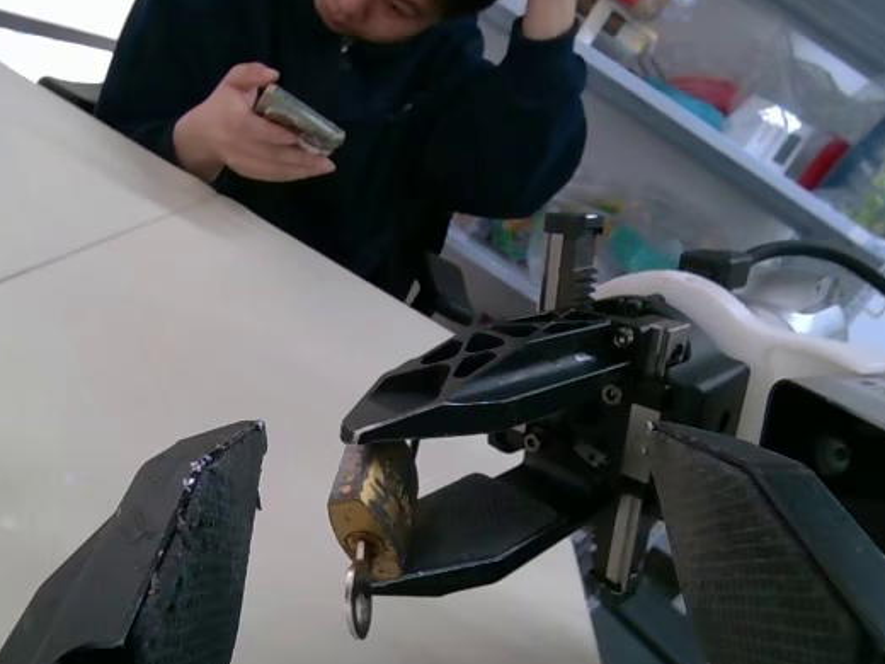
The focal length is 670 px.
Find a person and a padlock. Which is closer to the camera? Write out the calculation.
Person: at (359, 103), depth ≈ 79.4 cm
Padlock: at (375, 499), depth ≈ 11.6 cm
Compare the depths: 11.6 < 79.4
Closer to the camera: padlock
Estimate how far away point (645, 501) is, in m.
0.159
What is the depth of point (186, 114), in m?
0.698
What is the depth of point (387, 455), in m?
0.125
